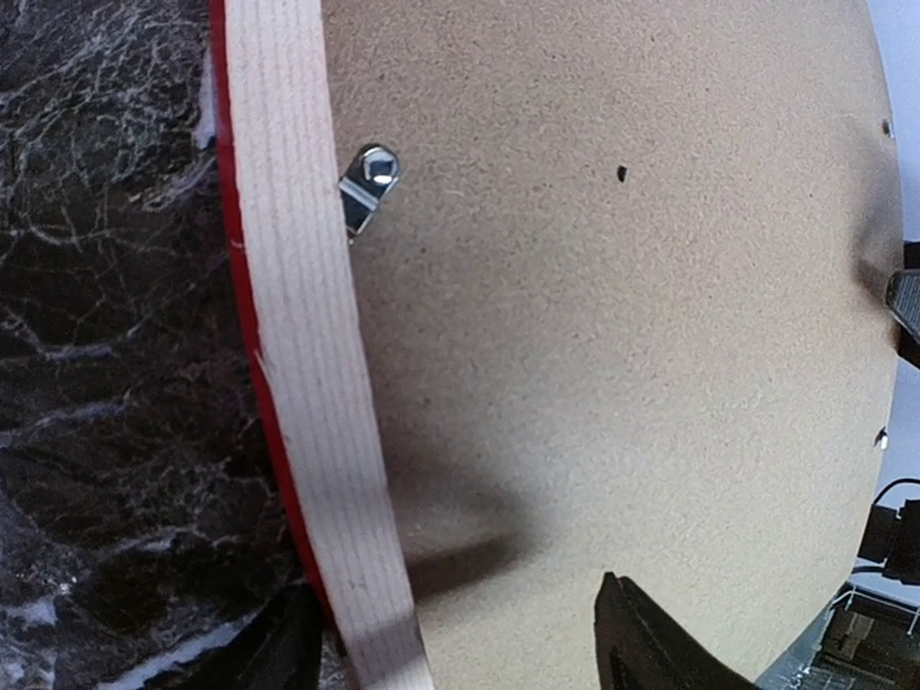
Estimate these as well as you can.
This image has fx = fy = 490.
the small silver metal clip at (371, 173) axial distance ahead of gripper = 2.3 centimeters
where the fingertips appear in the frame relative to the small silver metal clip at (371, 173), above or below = below
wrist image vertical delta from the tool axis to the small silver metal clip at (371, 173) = 8.1 centimeters up
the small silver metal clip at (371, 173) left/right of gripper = left
